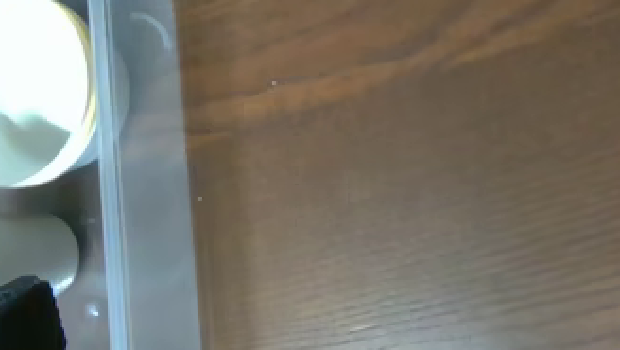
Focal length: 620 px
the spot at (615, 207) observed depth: 12.6 in
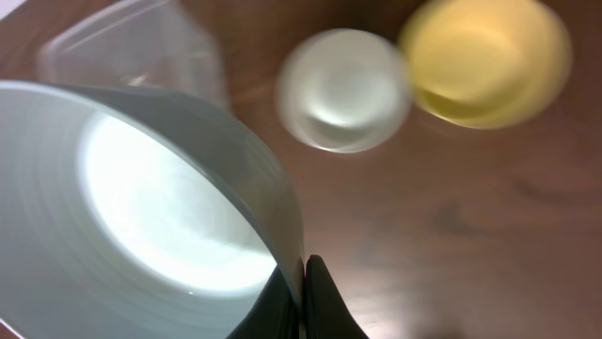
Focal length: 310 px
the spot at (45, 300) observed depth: 4.9 in
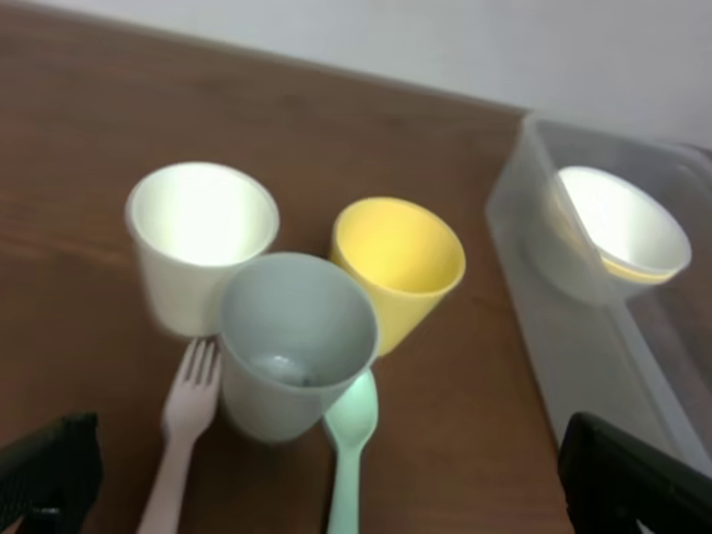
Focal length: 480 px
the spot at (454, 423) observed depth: 12.0 in
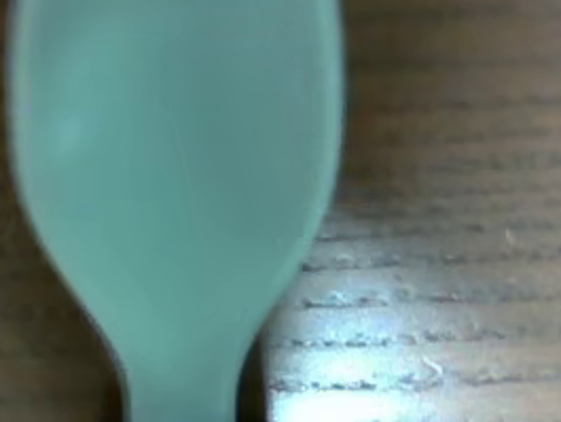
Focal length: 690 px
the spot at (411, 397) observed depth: 3.8 in
